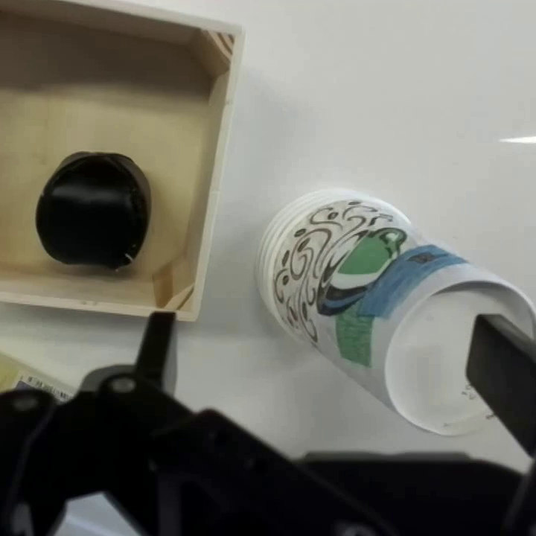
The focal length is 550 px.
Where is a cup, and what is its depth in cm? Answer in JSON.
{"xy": [371, 292], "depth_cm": 20.3}
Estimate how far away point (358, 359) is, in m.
0.205
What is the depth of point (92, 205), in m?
0.249
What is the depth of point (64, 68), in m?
0.276
